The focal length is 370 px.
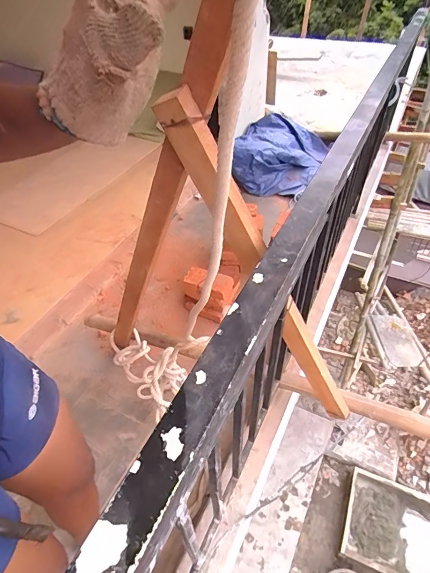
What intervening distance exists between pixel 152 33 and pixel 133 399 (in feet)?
4.544

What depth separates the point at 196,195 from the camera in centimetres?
232.7

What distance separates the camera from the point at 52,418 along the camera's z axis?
2.123 ft

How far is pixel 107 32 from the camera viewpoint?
24.1 cm

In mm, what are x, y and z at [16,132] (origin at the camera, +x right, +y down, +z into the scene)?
(-190, -148, 352)

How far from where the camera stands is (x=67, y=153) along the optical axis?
244.2cm

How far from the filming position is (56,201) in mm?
2286

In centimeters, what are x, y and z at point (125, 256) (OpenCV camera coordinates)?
(-46.6, -15.8, 192.0)

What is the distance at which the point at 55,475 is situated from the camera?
0.683 meters

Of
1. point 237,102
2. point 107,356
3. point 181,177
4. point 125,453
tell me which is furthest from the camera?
point 107,356

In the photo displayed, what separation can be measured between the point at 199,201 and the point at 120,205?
19.57 inches

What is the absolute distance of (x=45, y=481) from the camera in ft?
2.186

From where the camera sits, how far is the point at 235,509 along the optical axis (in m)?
1.071

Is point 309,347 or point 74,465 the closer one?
point 74,465

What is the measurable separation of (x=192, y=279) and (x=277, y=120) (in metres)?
1.622

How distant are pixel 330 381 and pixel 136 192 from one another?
1804 millimetres

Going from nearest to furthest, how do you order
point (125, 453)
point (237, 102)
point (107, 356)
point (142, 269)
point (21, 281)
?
1. point (237, 102)
2. point (142, 269)
3. point (125, 453)
4. point (107, 356)
5. point (21, 281)

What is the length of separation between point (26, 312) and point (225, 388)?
149.0 cm

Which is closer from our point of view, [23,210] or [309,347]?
[309,347]

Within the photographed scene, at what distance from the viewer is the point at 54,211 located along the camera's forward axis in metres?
2.170

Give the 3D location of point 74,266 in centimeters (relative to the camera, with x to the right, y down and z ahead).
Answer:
(-71.9, -10.2, 188.5)

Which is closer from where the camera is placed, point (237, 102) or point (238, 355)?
point (237, 102)

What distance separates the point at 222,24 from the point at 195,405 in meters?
0.503
